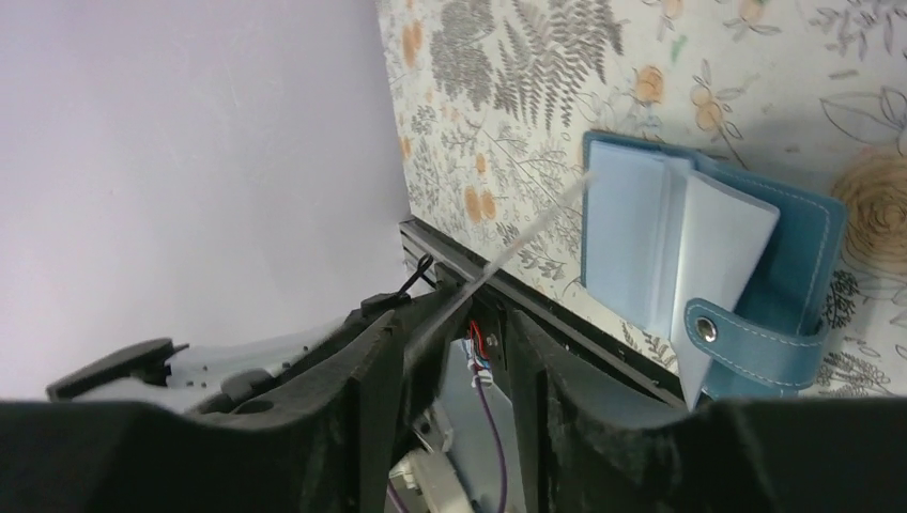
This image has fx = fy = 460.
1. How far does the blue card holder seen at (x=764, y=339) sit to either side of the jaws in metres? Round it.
0.10 to the right
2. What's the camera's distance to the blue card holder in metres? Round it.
0.15
